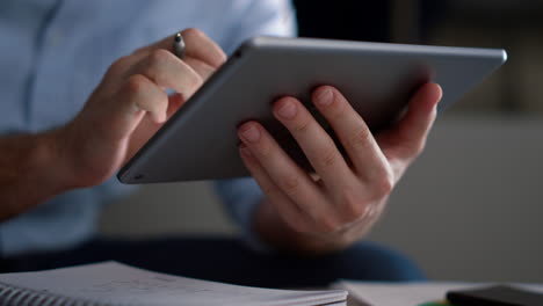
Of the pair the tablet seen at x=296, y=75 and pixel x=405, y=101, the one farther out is pixel x=405, y=101.
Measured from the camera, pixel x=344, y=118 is 0.502 m away.
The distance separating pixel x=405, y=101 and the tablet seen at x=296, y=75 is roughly 0.108 m.
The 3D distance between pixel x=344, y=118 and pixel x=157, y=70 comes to 0.128 m.
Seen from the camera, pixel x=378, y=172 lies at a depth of 0.534 m.
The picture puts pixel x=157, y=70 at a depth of 0.535 m.
